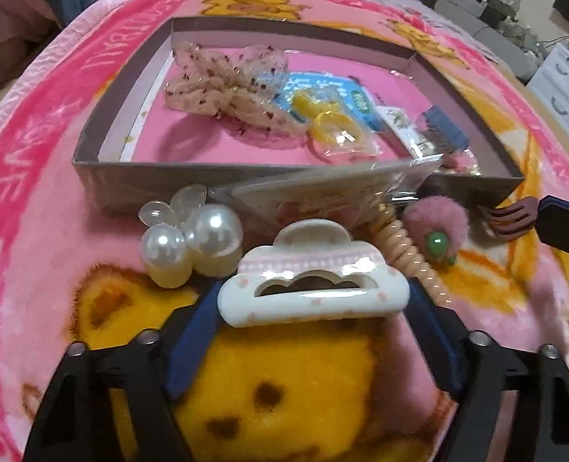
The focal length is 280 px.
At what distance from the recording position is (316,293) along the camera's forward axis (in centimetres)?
10.1

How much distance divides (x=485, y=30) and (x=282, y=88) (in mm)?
2139

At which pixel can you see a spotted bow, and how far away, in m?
(224, 85), 0.163 m

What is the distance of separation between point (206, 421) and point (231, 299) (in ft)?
0.175

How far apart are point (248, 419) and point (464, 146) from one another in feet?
0.764

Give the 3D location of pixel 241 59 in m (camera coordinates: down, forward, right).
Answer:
(-0.124, 0.172, -0.034)

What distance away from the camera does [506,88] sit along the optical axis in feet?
1.433

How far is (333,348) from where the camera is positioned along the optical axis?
0.112 meters

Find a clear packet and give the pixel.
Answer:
[313,192]

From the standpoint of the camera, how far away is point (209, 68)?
16.1 cm

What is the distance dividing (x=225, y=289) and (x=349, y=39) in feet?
0.997

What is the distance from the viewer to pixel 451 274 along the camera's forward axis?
0.142m

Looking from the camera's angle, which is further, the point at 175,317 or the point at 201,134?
the point at 201,134

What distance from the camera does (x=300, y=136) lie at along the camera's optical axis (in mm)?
175

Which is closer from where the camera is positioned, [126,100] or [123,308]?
[123,308]

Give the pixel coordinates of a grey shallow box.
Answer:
[90,157]

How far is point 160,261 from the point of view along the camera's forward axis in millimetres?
99

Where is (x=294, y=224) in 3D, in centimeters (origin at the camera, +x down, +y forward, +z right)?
(-0.3, 10.8, 0.4)

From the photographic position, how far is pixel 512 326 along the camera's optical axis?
0.416 ft

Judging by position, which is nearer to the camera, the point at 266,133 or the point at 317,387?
the point at 317,387
